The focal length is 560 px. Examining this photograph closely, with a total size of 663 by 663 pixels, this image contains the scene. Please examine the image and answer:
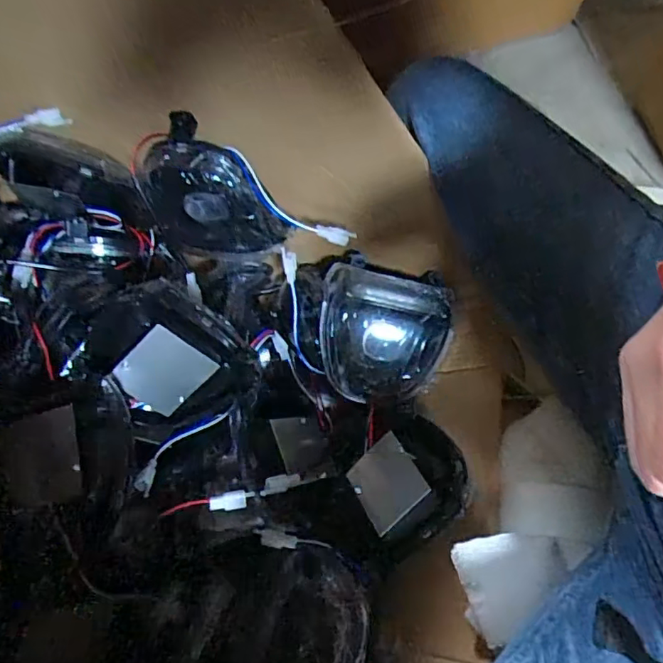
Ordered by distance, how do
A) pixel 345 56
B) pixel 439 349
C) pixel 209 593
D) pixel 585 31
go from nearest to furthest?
1. pixel 345 56
2. pixel 209 593
3. pixel 439 349
4. pixel 585 31

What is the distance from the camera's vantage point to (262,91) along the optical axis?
431mm

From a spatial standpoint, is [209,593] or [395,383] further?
[395,383]

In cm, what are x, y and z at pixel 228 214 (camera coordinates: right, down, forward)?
(-9.5, -10.8, 52.0)

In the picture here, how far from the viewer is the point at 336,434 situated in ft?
1.91

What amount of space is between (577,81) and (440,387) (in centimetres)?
67.7

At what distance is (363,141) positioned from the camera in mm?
442

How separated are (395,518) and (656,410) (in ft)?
1.09

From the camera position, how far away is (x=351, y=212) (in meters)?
0.52

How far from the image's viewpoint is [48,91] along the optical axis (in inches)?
18.52

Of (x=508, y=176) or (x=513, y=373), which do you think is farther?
(x=513, y=373)

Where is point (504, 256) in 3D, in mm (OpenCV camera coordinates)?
(151, -66, 493)

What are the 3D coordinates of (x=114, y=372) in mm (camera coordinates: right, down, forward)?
(-176, 33, 457)

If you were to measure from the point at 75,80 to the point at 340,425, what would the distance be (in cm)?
39.7

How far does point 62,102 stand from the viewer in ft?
1.58

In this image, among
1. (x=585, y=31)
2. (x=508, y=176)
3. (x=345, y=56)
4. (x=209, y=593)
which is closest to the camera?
(x=345, y=56)

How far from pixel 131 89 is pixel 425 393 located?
15.13 inches

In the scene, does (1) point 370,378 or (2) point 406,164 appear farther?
(1) point 370,378

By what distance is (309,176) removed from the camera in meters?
0.51

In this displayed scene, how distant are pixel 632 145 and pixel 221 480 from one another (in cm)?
83.9

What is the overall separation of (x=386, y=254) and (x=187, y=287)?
19.9 centimetres

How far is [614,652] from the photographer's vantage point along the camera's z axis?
0.33 m

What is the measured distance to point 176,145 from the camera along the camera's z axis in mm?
480
